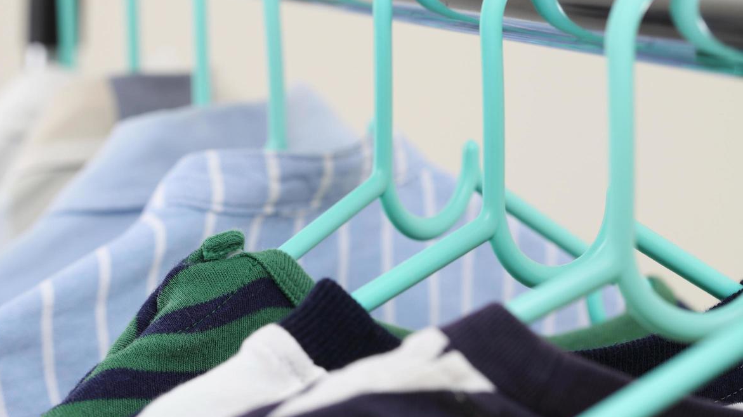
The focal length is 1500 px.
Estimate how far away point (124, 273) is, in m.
0.629
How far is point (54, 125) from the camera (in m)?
0.831
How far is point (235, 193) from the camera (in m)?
0.655
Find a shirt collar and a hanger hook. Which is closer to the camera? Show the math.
Shirt collar: at (189, 136), depth ≈ 76.5 cm
Hanger hook: at (497, 93), depth ≈ 51.8 cm
Comparison: 51.8 < 76.5
Answer: hanger hook
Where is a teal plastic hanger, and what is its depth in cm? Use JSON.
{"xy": [387, 138], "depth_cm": 56.4}
